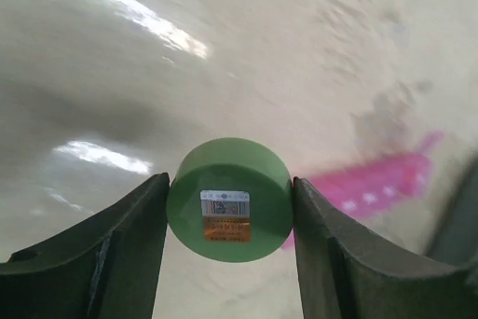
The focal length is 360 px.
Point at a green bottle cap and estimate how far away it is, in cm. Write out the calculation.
Location: (228, 208)
Edge pixels: (167, 200), (291, 200)
Apparent size = 291 - 167 = 124 px
True size: about 4.6 cm
Distance from the camera = focal length * true size / apparent size = 360 * 4.6 / 124 = 13.4 cm
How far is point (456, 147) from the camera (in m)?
0.45
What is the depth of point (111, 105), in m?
0.17
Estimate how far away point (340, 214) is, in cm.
10.2
